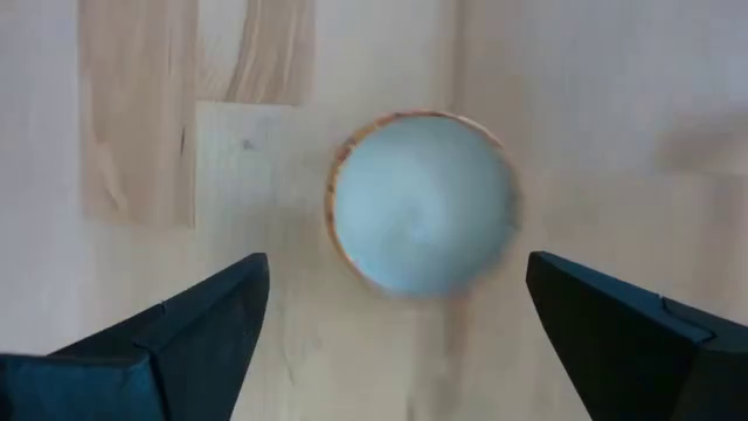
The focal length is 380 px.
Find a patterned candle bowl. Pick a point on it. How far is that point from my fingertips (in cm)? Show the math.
Where the fingertips would meet: at (408, 276), depth: about 10.9 cm
Patterned candle bowl: at (424, 198), depth: about 13.9 cm
Ahead = object depth - fingertip depth = 13.9 - 10.9 = 3.0 cm
Right of the fingertips: about 0.9 cm
Down from the fingertips: about -2.3 cm
Straight-line distance = sqrt(ahead^2 + right^2 + down^2) = sqrt(3.0^2 + 0.9^2 + (-2.3)^2) = 3.9 cm
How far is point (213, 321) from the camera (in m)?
0.075
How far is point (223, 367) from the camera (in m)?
0.080
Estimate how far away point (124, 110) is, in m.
0.130
